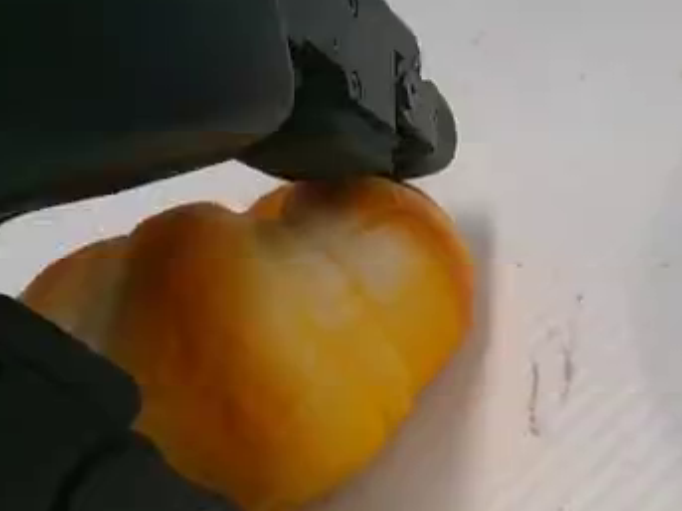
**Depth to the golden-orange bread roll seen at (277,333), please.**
5.3 inches

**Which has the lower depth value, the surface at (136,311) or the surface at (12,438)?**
the surface at (12,438)

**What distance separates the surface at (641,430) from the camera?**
6.0 inches

